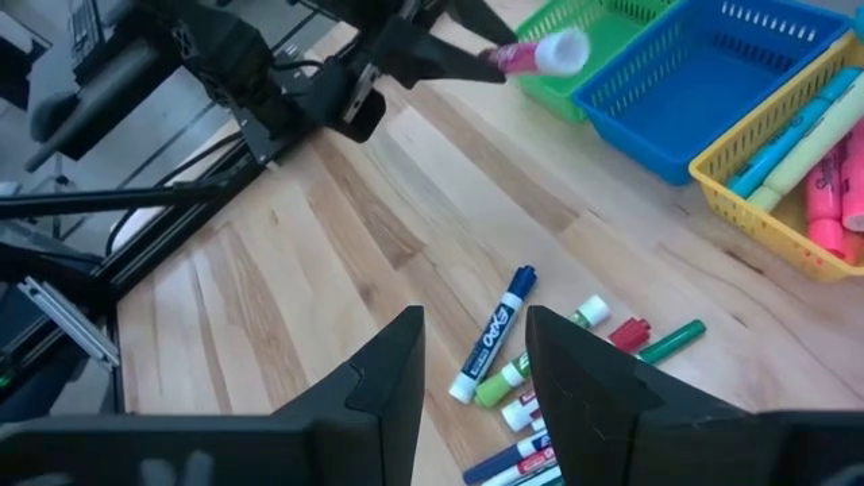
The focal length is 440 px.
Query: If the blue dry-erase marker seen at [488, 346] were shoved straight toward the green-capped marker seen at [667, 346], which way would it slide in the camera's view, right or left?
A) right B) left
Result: A
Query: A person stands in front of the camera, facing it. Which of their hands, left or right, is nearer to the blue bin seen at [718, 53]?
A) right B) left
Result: B
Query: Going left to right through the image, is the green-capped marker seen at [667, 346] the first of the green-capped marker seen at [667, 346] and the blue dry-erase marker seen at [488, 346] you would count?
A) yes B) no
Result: B
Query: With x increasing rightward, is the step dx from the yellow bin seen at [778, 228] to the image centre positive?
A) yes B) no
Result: B
